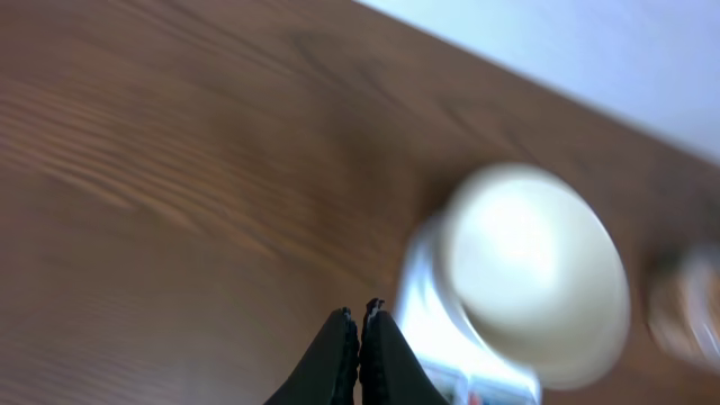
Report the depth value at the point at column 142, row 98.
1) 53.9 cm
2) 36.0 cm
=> 2
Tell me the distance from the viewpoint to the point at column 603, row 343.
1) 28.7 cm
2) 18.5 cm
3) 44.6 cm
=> 1
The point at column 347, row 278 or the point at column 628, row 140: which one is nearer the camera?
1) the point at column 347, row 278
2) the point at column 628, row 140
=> 1
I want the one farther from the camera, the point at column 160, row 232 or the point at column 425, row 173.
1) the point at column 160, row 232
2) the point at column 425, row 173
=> 2
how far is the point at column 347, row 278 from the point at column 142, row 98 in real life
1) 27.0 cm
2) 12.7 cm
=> 1
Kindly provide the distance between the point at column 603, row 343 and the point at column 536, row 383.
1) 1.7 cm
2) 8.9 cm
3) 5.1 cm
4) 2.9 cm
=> 2
